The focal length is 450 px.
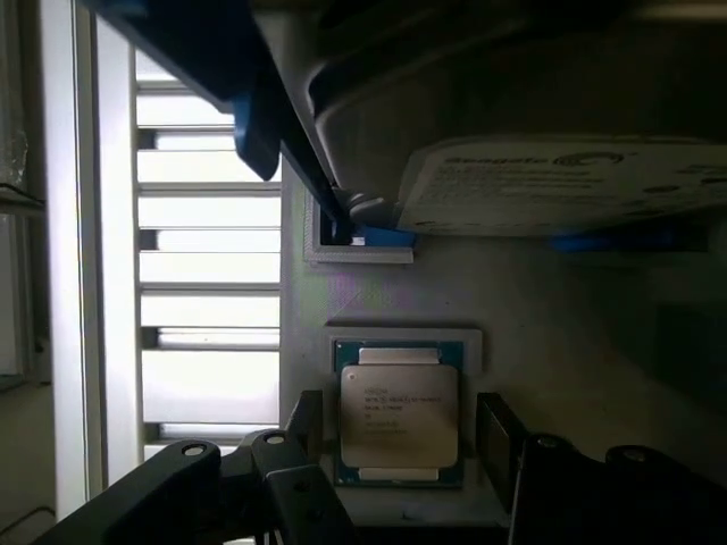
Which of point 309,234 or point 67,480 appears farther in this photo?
point 67,480

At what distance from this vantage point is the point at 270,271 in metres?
0.179

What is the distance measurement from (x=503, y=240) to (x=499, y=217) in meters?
0.063

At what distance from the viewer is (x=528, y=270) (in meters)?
0.168

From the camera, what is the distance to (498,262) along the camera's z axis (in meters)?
0.168

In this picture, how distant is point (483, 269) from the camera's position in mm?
168

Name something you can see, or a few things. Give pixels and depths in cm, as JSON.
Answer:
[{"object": "cpu", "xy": [401, 410], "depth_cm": 15.9}]

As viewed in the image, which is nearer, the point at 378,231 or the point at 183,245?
the point at 378,231

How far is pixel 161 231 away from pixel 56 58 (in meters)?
0.079

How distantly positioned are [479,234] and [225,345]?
4.30 inches

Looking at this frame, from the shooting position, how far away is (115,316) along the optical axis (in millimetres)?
183

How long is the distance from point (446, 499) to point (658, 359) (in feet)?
0.317

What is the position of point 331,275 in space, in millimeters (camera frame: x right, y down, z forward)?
(-12, -1, 170)

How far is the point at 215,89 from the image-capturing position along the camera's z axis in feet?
0.128

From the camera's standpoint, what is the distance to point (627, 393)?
16.9 centimetres

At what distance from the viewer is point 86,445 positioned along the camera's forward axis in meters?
0.184

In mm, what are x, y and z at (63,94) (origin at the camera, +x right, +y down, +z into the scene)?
(-119, -73, 176)

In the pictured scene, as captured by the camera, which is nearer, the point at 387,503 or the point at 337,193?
the point at 337,193
